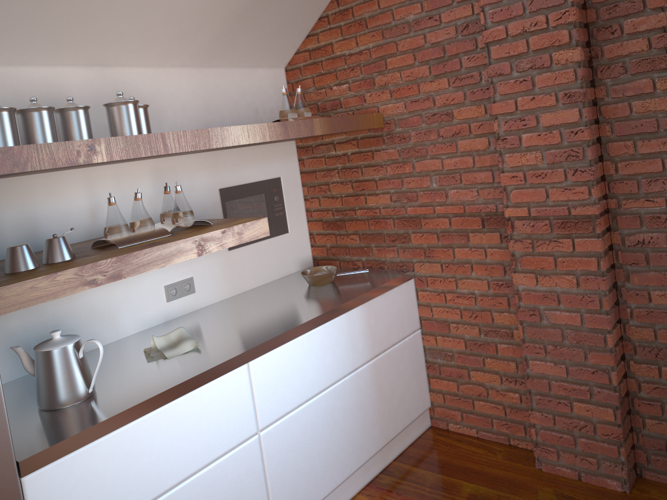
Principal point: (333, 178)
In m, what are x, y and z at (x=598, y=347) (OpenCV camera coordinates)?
(1.09, 0.70, 2.35)

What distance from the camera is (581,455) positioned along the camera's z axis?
246 centimetres

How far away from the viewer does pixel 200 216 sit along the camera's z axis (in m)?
2.89

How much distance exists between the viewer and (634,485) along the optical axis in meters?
2.39

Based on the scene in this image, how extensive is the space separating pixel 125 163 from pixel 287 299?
3.26 feet

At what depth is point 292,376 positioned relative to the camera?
7.60ft

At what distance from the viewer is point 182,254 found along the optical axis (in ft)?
6.65

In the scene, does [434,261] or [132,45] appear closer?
[132,45]

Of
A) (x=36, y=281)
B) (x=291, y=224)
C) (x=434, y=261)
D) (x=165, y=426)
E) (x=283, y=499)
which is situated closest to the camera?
(x=36, y=281)

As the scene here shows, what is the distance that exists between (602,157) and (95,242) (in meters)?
2.18

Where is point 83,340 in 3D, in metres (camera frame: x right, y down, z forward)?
(-1.05, 0.68, 2.40)

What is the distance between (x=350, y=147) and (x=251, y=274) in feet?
2.90

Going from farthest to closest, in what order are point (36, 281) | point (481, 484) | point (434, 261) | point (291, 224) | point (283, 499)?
point (291, 224) > point (434, 261) > point (481, 484) > point (283, 499) > point (36, 281)

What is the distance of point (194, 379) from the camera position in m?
1.96

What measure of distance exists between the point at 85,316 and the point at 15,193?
586mm

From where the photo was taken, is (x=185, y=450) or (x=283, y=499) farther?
(x=283, y=499)

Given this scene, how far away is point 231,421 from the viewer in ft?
6.80

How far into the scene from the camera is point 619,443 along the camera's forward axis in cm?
235

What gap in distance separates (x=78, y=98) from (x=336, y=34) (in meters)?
1.38

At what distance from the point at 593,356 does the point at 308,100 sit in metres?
1.96

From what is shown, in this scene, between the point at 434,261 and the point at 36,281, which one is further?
the point at 434,261

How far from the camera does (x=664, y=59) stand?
7.11 feet

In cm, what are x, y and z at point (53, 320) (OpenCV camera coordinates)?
(-113, 58, 232)
